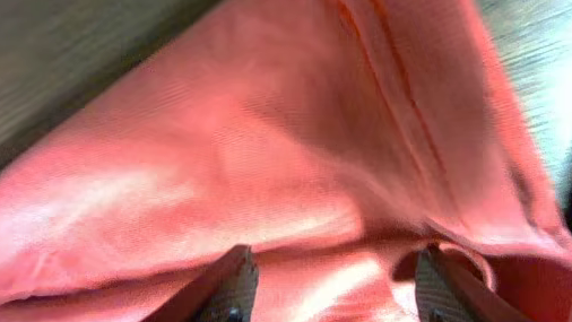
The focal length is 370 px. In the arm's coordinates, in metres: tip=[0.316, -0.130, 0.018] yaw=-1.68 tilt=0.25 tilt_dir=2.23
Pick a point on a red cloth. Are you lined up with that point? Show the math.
Red cloth: pixel (311, 136)
Going straight down, the gripper lands at: (347, 203)
Error right in the image ≈ -0.011 m
Error up in the image ≈ 0.022 m
Image right, in the arm's axes = (cos(yaw), sin(yaw)) = (cos(-1.68), sin(-1.68)) = (-0.109, -0.994)
Image up, in the arm's axes = (-sin(yaw), cos(yaw)) = (0.994, -0.109)
Move = error right × image right + error up × image up = -0.011 × (-0.109, -0.994) + 0.022 × (0.994, -0.109) = (0.023, 0.009) m
Target = tip + move = (0.316, -0.130) + (0.023, 0.009) = (0.339, -0.121) m
Distance to move = √(0.023² + 0.009²) = 0.025 m
Lined up (within 0.02 m)? 0.025 ≥ 0.02, so no
